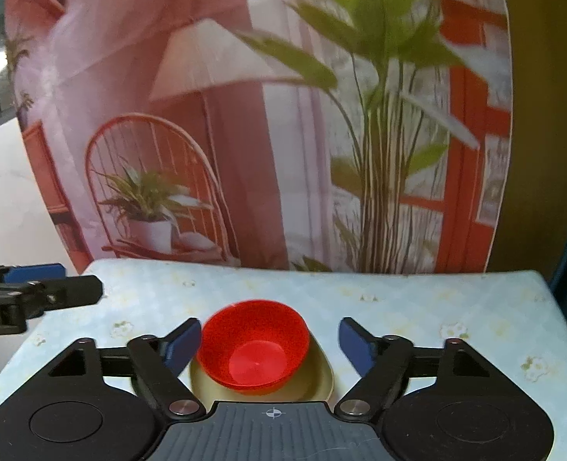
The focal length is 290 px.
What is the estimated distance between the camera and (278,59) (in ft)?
1.279

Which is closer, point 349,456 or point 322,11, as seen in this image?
point 349,456

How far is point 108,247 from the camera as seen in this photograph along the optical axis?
0.751 metres

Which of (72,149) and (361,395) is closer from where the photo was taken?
(361,395)

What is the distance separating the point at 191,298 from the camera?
1.548 ft

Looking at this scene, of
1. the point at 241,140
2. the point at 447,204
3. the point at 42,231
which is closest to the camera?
the point at 447,204

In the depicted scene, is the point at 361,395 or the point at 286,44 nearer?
the point at 361,395

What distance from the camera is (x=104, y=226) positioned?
27.80 inches

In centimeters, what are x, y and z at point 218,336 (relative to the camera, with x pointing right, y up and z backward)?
(-7.2, -11.8, -30.5)

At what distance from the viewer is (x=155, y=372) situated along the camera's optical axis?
0.067 meters

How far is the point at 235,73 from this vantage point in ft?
1.372

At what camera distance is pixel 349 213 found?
492 mm

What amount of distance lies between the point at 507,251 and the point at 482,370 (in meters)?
0.503

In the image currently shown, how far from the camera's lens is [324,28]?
34.6 centimetres

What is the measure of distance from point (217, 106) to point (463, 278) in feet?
1.677

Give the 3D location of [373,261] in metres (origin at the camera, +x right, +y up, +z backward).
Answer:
(0.167, -0.056, -0.523)

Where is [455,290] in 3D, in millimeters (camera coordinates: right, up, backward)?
(280, -91, -406)

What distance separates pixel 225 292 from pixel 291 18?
454 mm

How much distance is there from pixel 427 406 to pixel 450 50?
44.4 cm

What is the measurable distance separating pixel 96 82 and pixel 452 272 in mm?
822

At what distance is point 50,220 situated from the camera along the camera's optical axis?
0.844 metres

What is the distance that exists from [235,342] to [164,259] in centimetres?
44.8

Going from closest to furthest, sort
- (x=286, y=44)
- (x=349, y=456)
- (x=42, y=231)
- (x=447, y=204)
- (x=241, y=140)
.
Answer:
(x=349, y=456)
(x=286, y=44)
(x=447, y=204)
(x=241, y=140)
(x=42, y=231)
